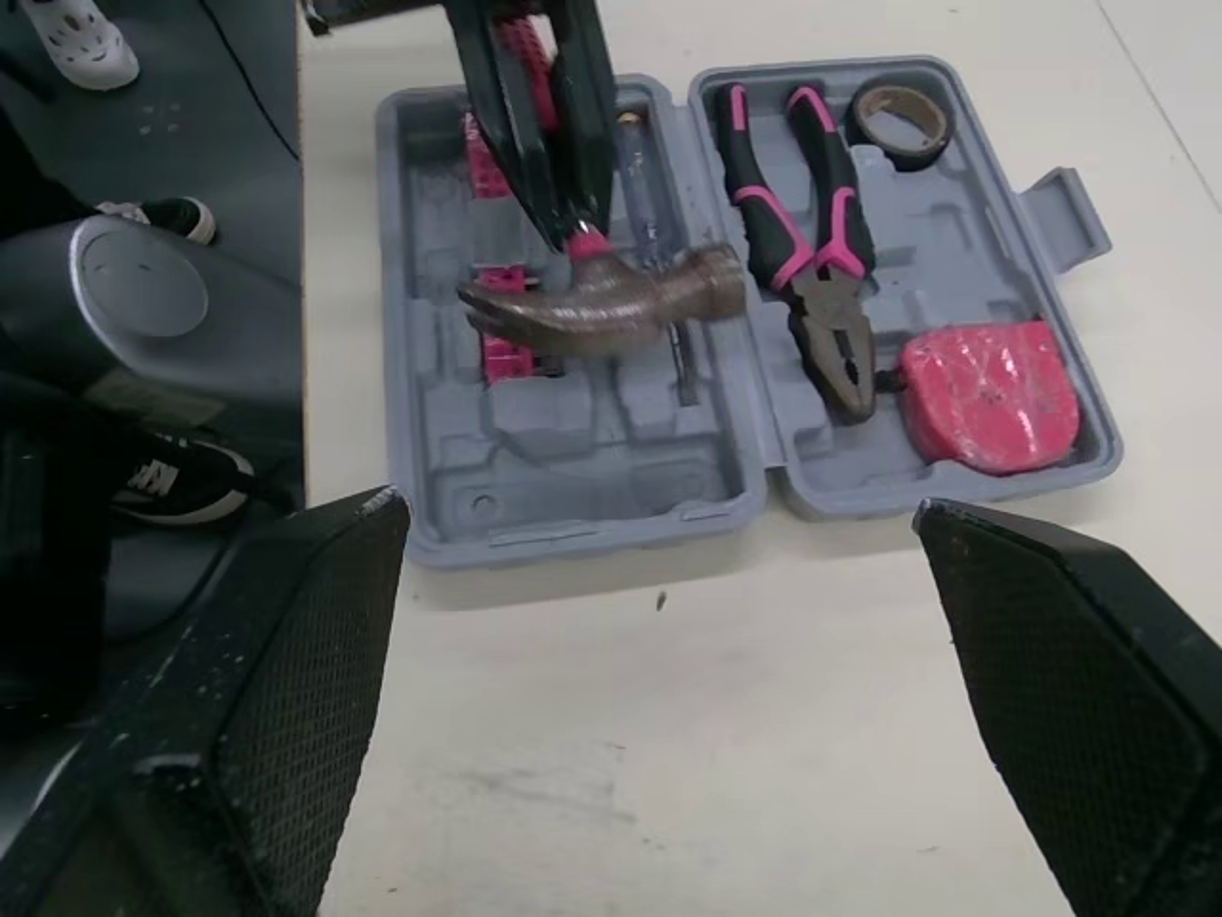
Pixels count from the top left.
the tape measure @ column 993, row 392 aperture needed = 0.06 metres.
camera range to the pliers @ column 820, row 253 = 0.28 metres.
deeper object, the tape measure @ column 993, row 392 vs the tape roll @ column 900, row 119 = The tape roll.
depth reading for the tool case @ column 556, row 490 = 0.25 metres.
